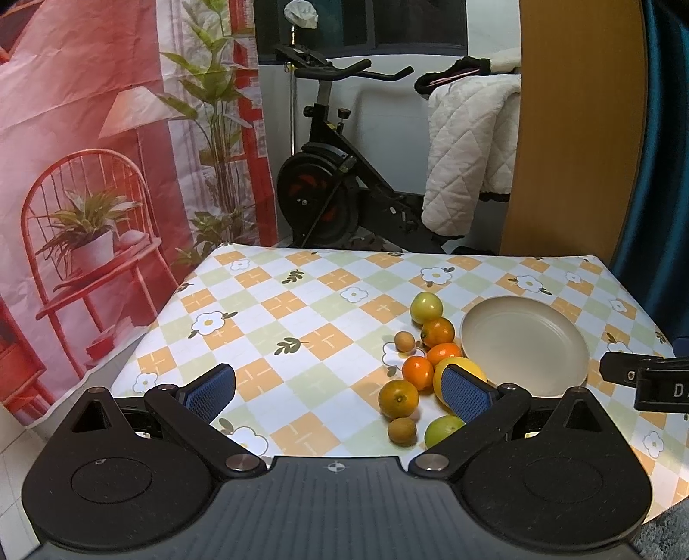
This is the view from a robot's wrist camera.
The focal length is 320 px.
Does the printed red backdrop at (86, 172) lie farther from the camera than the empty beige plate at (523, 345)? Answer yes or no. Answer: Yes
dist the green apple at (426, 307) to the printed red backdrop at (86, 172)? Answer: About 85.2 cm
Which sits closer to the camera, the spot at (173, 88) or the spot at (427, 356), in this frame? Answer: The spot at (427, 356)
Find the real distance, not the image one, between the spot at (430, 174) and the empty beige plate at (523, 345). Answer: About 66.7 cm
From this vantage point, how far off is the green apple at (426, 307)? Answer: About 42.3 cm
